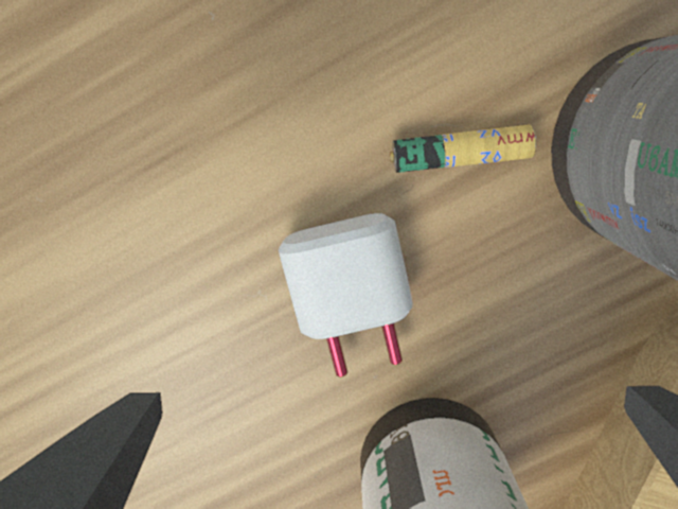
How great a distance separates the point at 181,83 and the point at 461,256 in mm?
108

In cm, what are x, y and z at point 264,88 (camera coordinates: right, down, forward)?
(-2.4, -5.3, 20.4)

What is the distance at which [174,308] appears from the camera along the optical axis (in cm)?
22.3

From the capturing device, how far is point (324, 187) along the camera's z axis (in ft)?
0.697

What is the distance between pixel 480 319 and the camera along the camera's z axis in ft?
0.740

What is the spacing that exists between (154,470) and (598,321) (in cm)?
17.1

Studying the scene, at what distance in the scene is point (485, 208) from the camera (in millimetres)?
215

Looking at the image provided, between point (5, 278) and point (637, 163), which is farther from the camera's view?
point (5, 278)

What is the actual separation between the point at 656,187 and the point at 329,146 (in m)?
0.101

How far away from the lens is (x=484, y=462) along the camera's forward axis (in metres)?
0.197

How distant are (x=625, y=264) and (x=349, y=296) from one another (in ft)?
0.324

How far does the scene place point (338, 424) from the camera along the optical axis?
23.6 centimetres

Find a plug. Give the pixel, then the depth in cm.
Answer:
[348,281], 19.8 cm

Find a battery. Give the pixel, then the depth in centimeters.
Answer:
(463, 148), 19.9 centimeters

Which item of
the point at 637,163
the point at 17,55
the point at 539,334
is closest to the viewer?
the point at 637,163

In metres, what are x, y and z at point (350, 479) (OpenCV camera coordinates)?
(0.004, 0.085, 0.242)

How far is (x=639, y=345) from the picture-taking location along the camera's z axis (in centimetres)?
22.9

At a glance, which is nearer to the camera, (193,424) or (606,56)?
(606,56)

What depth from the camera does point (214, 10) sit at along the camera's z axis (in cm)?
19.8
